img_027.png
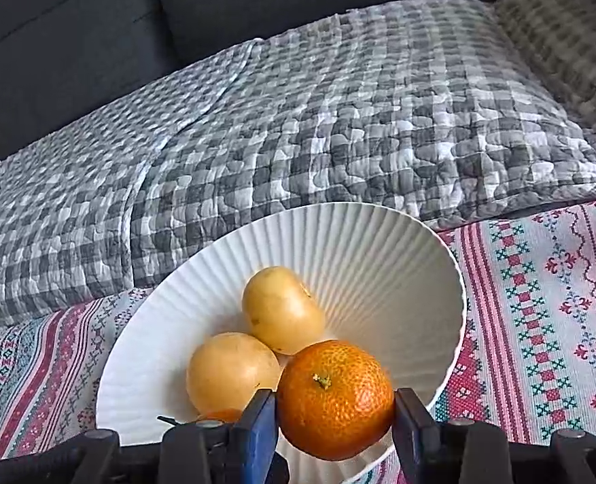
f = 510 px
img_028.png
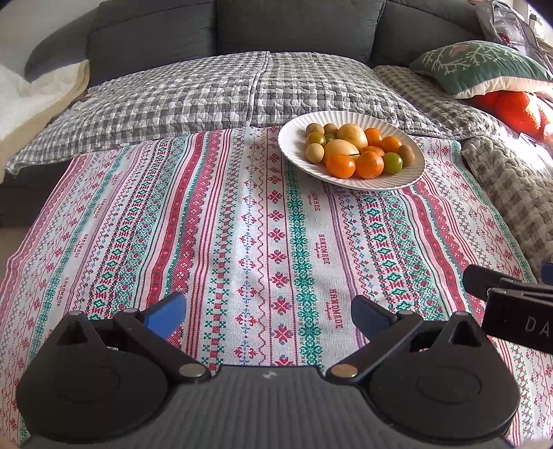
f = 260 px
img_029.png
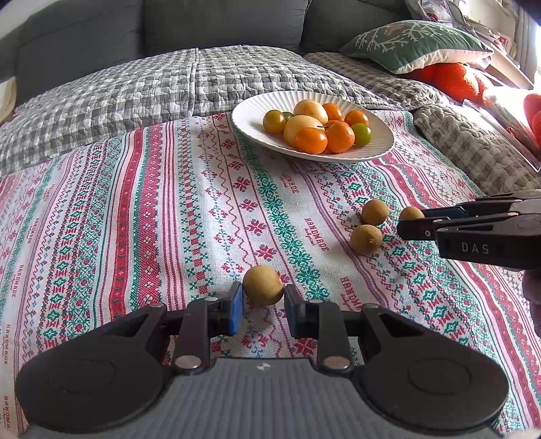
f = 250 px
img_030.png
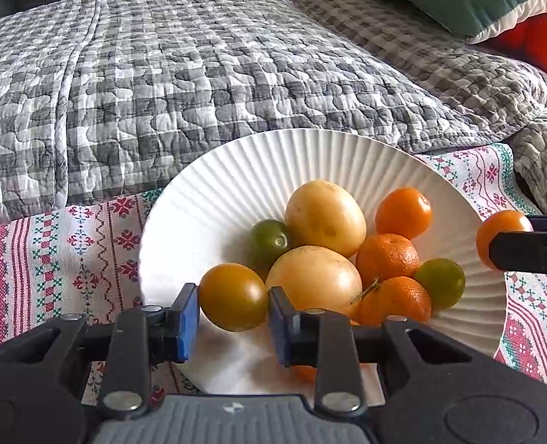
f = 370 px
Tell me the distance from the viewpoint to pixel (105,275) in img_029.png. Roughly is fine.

18 cm

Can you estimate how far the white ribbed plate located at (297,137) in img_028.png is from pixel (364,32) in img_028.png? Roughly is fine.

67 cm

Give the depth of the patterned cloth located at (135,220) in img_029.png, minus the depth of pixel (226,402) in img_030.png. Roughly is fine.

15 cm

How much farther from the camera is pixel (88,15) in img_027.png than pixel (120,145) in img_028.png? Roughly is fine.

43 cm

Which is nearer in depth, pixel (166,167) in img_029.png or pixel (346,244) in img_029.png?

pixel (346,244) in img_029.png

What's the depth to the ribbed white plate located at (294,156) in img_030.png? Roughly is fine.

26 cm

